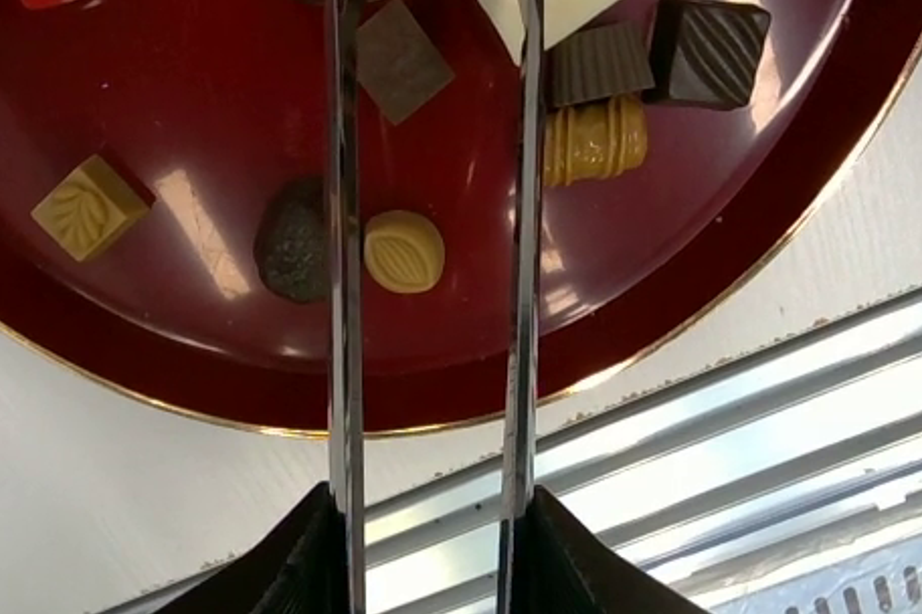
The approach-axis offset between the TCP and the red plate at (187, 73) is 13 centimetres.
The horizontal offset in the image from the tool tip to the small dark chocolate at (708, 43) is 7 centimetres right.
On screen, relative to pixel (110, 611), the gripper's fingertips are higher.
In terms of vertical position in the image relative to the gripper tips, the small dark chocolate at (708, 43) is further up.
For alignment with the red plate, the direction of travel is left.
